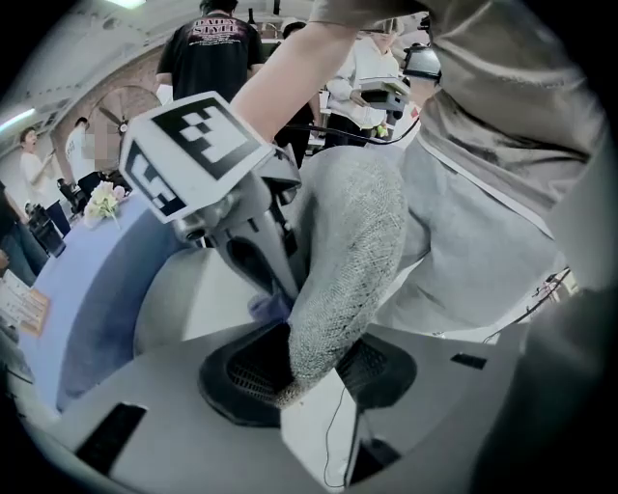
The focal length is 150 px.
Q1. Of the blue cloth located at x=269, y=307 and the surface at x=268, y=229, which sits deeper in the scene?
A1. the blue cloth located at x=269, y=307

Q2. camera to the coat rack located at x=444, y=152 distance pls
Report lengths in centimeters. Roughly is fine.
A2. no coat rack in this image

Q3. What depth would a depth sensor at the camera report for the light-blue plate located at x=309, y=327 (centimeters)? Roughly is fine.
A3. no light-blue plate in this image

